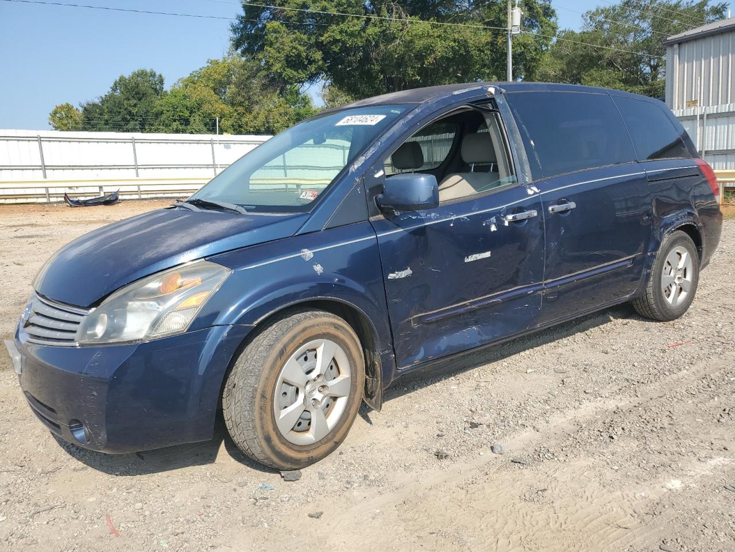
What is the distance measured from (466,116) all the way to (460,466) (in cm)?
226

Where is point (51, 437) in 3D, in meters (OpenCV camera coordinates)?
(-1.76, 0.90, 3.47)

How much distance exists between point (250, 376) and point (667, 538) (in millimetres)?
1841

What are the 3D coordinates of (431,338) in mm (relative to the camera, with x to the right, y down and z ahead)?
(361, 351, 3504)

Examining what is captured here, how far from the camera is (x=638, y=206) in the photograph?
454 cm

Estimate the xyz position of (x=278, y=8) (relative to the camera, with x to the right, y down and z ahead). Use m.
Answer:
(-4.34, -12.98, 30.17)

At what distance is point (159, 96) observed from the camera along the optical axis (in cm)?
7081

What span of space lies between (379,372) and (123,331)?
1.32 metres

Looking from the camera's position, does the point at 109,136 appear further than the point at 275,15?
No

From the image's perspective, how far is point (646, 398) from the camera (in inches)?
148

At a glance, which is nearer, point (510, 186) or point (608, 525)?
point (608, 525)

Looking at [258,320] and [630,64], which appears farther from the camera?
[630,64]

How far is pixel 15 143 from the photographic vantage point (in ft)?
71.8

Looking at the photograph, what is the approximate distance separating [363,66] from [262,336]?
3151 cm

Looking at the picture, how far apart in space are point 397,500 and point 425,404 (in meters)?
1.06

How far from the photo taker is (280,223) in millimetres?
3094

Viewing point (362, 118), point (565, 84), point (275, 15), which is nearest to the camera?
point (362, 118)

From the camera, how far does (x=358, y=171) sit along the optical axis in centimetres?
333

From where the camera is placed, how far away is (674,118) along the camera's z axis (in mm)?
5328

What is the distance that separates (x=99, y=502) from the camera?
2844 millimetres

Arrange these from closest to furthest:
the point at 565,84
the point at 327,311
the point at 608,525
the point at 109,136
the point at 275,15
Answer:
the point at 608,525 < the point at 327,311 < the point at 565,84 < the point at 109,136 < the point at 275,15

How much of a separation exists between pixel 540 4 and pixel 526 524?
120 ft

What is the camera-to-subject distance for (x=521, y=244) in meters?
3.82
